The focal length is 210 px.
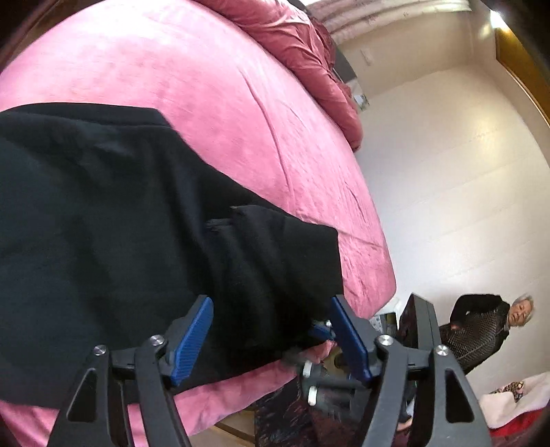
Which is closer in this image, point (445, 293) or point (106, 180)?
point (106, 180)

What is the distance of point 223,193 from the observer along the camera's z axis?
21.5 centimetres

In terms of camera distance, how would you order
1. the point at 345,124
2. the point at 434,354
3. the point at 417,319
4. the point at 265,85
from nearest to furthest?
the point at 434,354 < the point at 417,319 < the point at 265,85 < the point at 345,124

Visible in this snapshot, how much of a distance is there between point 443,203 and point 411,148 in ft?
2.26

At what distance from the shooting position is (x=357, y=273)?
56.6cm

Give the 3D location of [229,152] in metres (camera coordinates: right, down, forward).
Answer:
(-0.057, -0.123, 0.276)

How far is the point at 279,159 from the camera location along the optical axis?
0.38 m

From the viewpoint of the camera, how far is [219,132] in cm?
27.0

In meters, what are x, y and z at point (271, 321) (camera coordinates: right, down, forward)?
(0.001, 0.080, 0.196)

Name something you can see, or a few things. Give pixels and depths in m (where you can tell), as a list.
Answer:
- pale floor (447, 172)
- person (481, 330)
- pink sheet (223, 103): 0.299 m
- darker red quilt (303, 45)

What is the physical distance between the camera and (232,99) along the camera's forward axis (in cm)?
32.3

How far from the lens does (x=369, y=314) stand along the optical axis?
599mm

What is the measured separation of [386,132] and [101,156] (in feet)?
8.57

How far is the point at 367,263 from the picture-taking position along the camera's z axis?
2.282ft

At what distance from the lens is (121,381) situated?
0.06 m

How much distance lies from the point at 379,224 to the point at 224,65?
120.8cm

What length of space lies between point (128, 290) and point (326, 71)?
1422 mm

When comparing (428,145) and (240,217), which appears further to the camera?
(428,145)
